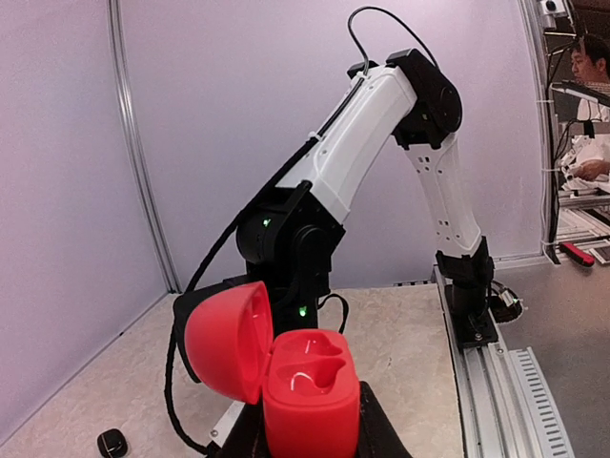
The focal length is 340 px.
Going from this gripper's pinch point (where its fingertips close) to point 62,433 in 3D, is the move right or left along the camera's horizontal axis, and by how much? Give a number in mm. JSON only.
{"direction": "left", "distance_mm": 407}

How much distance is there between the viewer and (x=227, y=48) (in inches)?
27.92

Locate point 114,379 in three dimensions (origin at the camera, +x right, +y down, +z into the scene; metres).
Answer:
(-0.367, 0.287, 0.532)

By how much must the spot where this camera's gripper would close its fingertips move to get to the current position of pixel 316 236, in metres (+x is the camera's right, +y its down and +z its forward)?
(0.008, -0.045, 0.183)

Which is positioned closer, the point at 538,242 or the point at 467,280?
the point at 467,280

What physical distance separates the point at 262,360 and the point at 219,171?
78.6cm

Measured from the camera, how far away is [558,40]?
50.6cm

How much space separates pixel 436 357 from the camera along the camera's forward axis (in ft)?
1.542

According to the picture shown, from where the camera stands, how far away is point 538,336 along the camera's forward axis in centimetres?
43.6

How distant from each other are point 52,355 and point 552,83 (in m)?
1.196

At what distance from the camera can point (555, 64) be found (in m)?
0.517

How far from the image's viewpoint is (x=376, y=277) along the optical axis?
0.808 metres

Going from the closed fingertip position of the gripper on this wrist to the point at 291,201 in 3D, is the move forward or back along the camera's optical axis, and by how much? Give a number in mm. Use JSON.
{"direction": "forward", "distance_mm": 178}

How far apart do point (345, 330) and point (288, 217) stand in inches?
15.43

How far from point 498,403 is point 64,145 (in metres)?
0.939

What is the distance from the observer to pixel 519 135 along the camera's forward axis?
619 mm

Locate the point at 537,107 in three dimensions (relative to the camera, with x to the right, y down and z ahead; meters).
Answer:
(0.508, -0.269, 0.586)

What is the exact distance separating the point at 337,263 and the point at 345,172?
54.9 cm

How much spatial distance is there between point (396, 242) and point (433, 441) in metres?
0.498

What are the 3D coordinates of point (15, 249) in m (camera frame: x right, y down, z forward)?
(-0.565, 0.038, 0.484)

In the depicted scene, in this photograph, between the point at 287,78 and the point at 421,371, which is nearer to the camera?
the point at 421,371

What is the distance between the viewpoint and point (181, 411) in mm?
443

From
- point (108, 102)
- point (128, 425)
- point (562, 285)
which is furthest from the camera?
point (108, 102)

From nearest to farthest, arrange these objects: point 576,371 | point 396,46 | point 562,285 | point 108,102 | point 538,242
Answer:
1. point 576,371
2. point 562,285
3. point 396,46
4. point 538,242
5. point 108,102

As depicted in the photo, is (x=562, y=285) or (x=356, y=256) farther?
(x=356, y=256)

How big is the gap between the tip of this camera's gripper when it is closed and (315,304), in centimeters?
20.1

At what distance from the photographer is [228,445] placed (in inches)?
2.45
